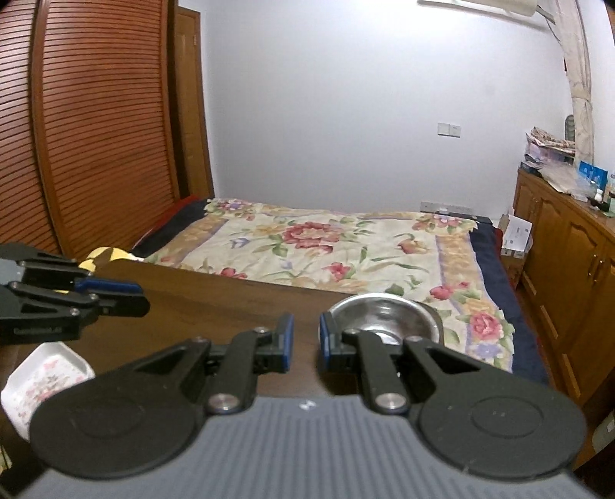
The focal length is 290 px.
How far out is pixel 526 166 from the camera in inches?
61.04

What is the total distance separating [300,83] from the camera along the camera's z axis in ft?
6.203

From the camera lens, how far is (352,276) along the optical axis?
3.205 feet

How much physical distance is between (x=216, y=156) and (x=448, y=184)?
199.7cm

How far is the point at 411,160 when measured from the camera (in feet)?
6.386

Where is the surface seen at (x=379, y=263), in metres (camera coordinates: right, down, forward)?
(0.257, 0.043, 1.034)

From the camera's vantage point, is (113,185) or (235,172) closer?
(113,185)

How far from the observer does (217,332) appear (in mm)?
364

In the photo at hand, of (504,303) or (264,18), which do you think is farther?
(264,18)

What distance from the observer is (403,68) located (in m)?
1.634

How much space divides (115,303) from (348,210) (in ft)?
7.184

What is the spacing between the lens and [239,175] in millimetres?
2411

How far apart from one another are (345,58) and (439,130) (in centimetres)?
86.1

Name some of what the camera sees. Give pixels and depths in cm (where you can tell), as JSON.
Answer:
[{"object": "white square floral dish", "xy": [46, 376]}, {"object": "floral cover", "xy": [327, 245], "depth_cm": 117.0}, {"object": "table", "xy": [211, 303], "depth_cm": 42.3}, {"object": "louvred wooden door", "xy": [96, 114], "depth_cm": 79.5}, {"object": "bowl", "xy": [384, 311], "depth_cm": 34.7}]

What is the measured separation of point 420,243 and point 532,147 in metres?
1.339

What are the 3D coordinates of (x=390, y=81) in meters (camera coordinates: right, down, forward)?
(0.576, -1.223, 1.711)

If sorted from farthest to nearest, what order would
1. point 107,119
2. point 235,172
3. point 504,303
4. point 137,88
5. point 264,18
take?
point 235,172 > point 264,18 > point 137,88 > point 107,119 > point 504,303

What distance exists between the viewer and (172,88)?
1153 mm
